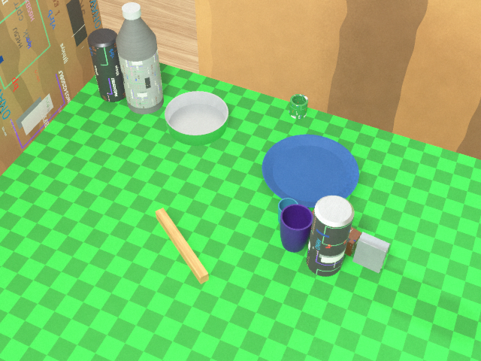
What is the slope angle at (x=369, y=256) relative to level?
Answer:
About 90°
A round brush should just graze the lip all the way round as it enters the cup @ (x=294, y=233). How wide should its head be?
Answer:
About 1.7 inches
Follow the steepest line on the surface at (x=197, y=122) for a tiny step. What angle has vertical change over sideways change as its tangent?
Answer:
About 0°
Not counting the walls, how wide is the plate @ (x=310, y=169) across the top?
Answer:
About 6.3 inches
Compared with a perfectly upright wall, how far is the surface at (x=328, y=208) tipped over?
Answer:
About 90°
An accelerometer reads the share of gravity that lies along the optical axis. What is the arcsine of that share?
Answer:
About 50°
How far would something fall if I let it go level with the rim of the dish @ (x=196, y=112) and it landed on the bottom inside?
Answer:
About 1.1 inches
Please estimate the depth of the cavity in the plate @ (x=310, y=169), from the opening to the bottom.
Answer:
About 0.3 inches
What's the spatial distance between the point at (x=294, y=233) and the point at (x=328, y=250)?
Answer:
About 2.4 inches
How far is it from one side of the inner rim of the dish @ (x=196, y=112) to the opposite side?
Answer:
About 4.3 inches
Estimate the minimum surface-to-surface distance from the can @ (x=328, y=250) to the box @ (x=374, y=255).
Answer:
About 0.7 inches
